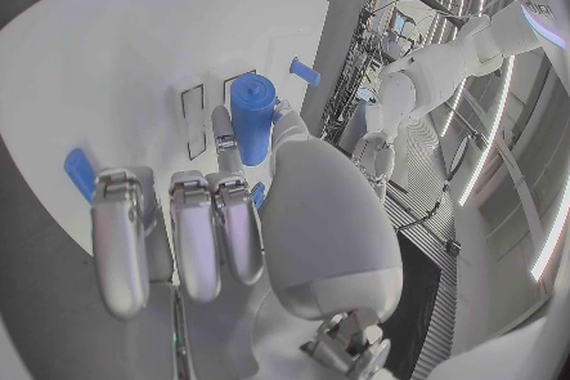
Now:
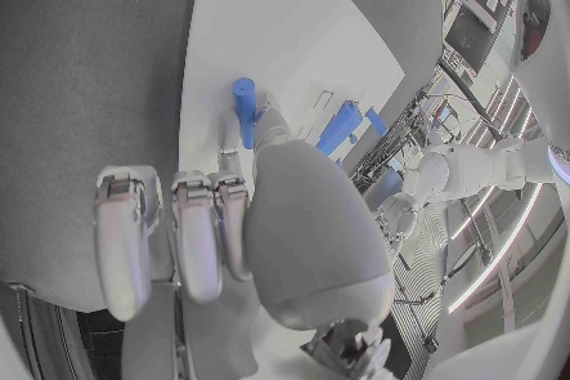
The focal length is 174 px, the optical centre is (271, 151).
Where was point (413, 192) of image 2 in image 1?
[380, 128]
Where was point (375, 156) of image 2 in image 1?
[338, 99]
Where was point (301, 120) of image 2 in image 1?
[187, 136]
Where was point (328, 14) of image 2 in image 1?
[135, 12]
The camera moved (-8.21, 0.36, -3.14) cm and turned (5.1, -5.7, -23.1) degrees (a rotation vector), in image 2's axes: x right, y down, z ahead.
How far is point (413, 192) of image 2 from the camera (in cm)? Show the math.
Same point in image 1: (380, 128)
Lens distortion: too large to triangulate
Depth by eye ≈ 30.9 cm
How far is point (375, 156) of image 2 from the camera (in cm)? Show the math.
Same point in image 1: (338, 99)
Lens distortion: too large to triangulate
Depth by eye ≈ 71.2 cm
